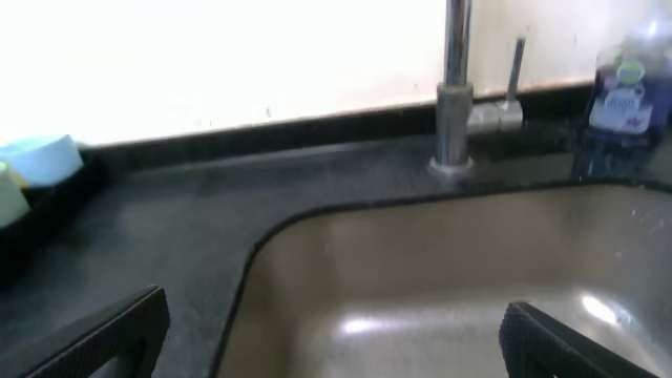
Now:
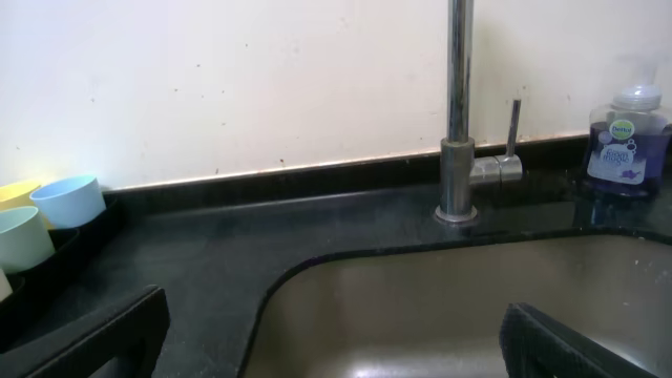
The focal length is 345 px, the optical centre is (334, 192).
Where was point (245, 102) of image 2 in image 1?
[226, 46]
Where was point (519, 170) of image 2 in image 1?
[519, 117]
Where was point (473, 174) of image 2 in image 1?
[470, 122]
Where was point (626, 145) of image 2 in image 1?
[633, 90]
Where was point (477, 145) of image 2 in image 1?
[475, 92]
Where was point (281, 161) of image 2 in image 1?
[268, 111]
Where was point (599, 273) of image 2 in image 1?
[594, 224]
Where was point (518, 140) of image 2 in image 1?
[519, 86]
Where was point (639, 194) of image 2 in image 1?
[641, 143]
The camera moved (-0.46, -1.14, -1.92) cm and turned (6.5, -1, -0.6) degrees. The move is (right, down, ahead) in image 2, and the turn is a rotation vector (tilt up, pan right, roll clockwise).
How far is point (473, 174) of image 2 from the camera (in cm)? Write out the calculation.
In image 1: (470, 122)
Lens distortion: small
Without the rotation = (470, 122) rotated by (-6.5, 1, 0.6) degrees = (475, 163)
Disparity in y = 163 − 174 = -11 px
Pixels from centre = 163 − 192 = -29 px
Depth = (focal length × move down − pixels from centre × move ahead) ÷ disparity = (345 × (-1.14) − (-29) × (-1.92)) ÷ (-11) = (-393.3 − 55.68) ÷ (-11) = -448.98 ÷ (-11) = 40.8 cm
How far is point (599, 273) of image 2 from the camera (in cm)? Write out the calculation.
In image 1: (594, 224)
Lens distortion: small
Without the rotation = (594, 224) rotated by (-6.5, 1, 0.6) degrees = (608, 268)
Disparity in x = 608 − 599 = 9 px, too small to triangulate
Depth by eye ≈ 39.1 cm
